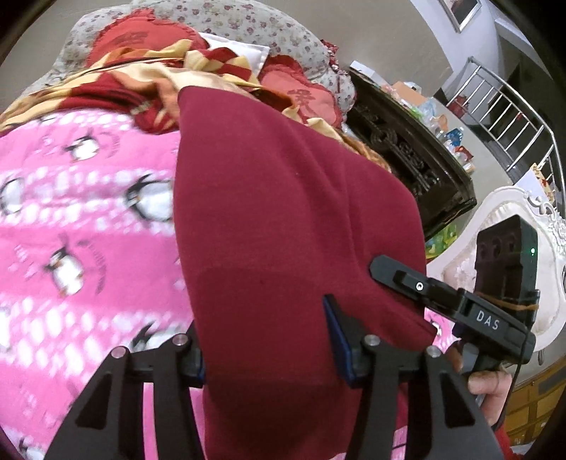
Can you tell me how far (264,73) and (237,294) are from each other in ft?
2.777

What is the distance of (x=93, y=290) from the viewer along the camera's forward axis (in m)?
0.139

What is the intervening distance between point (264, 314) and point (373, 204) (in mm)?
114

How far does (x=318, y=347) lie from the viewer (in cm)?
8.6

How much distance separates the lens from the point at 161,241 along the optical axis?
0.185 m

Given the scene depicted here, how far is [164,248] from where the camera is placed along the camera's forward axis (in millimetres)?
185

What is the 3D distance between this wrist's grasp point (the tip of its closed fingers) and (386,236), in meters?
0.094

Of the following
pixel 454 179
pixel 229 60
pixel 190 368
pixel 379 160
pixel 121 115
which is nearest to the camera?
pixel 190 368

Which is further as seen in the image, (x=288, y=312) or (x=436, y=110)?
(x=436, y=110)

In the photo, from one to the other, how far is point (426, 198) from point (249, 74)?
91.8 centimetres

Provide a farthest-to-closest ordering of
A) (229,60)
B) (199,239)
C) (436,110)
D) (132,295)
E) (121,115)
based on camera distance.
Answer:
(436,110), (229,60), (121,115), (132,295), (199,239)

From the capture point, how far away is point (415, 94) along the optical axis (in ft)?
3.296

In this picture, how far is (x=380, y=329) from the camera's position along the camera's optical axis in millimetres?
126

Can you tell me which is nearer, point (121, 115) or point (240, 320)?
point (240, 320)

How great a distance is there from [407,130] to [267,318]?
3.821ft

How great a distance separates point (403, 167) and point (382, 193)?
1005 mm

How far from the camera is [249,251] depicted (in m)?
0.092

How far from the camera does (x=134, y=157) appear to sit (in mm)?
180

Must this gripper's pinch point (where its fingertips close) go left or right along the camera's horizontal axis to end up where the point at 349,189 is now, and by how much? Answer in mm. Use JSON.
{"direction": "right", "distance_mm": 53}

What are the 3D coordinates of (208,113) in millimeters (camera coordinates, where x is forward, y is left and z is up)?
(105, 37, 74)

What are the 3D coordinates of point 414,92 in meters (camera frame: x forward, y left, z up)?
(1.007, -0.999, 1.054)

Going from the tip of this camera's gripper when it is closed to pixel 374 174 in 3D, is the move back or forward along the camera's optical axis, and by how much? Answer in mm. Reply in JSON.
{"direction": "forward", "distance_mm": 22}

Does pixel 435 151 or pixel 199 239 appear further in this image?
pixel 435 151

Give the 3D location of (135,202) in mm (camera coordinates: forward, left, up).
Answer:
(176, 133, 38)

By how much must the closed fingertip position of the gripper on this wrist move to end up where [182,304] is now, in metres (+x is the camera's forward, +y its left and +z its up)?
(0.045, 0.081, -0.021)

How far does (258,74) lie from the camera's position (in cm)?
60.4

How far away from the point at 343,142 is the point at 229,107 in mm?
436
